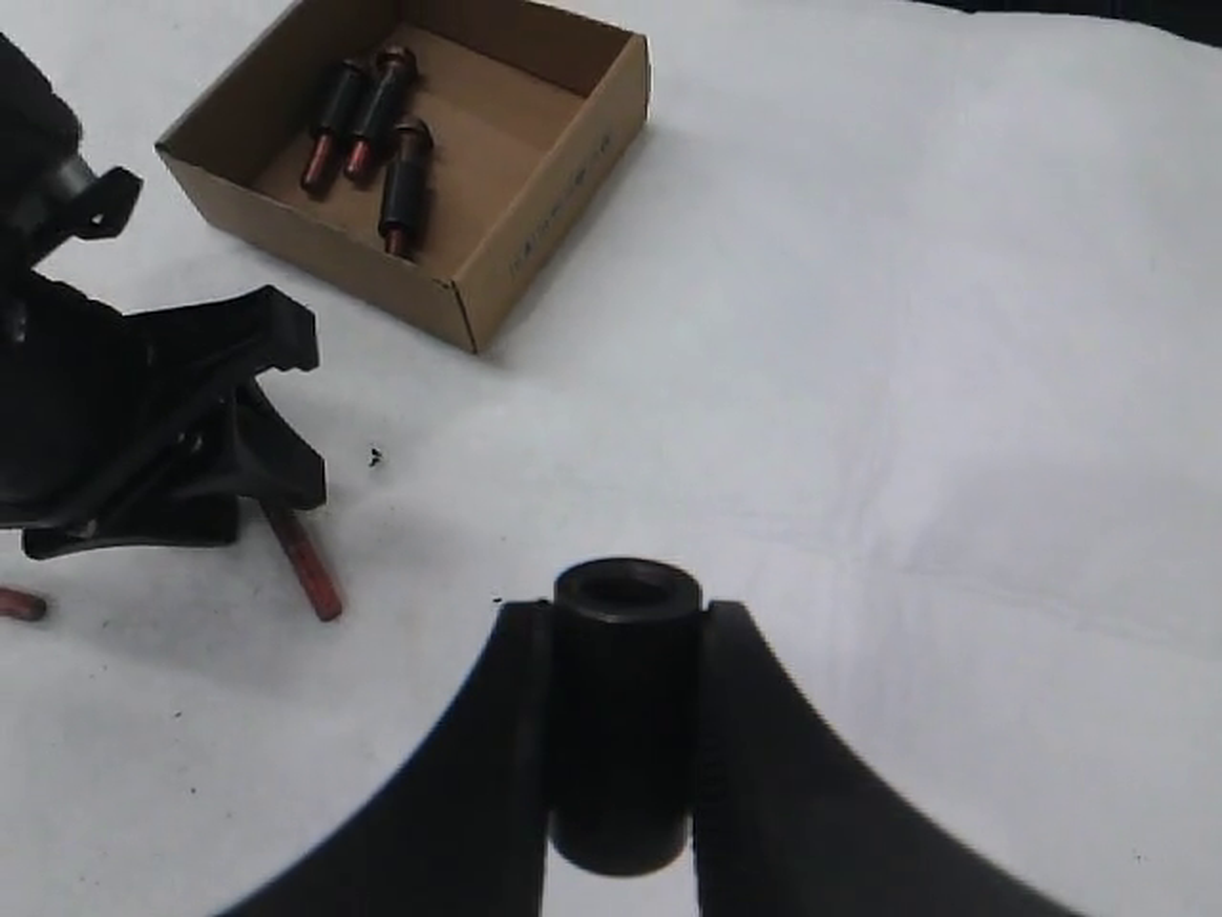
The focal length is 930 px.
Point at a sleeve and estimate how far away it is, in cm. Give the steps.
Location: (625, 744)
Edge pixels: (617, 876), (631, 559)
Apparent size = √((631 − 617)² + (876 − 559)²) = 317 px
Actual size ≈ 3.7 cm
Distance = focal length × actual size / apparent size = 930 × 3.7 / 317 = 10.9 cm
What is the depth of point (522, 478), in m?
0.380
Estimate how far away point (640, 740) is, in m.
0.105
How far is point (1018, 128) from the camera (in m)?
0.455
